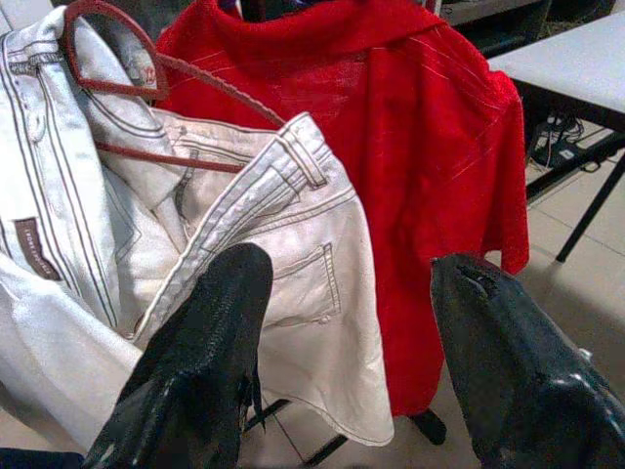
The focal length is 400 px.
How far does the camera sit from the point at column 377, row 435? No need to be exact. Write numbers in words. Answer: four hundred two millimetres
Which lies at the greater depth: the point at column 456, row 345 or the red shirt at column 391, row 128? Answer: the red shirt at column 391, row 128
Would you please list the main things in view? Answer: Red shirt, pale trousers, hanger, black gripper fingers, table, tiled floor
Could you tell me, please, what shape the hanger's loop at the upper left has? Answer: A rounded arch, like a D
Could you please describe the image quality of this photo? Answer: Somewhat grainy, with fairly clear detail
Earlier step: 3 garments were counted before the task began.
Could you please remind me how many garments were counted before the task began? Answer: 3 garments
